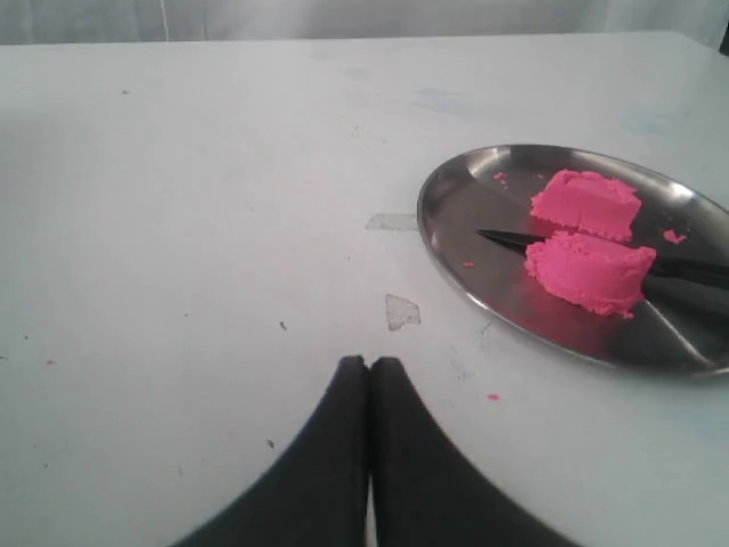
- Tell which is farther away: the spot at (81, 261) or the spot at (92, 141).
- the spot at (92, 141)
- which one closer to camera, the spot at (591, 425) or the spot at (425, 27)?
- the spot at (591, 425)
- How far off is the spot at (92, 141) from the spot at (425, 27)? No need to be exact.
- 498 mm
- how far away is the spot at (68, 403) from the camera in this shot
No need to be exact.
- 269 mm
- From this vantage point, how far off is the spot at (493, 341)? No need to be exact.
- 331 mm
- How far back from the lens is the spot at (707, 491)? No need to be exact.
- 267 mm
